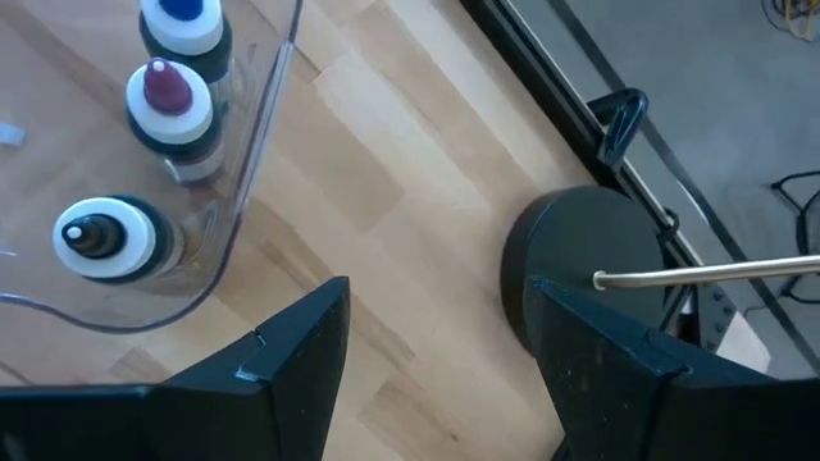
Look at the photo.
Q1. How far are the tips of the gripper jaws from the blue-tipped bottle located at (186, 32)? Roughly is fine.
A1. 138 mm

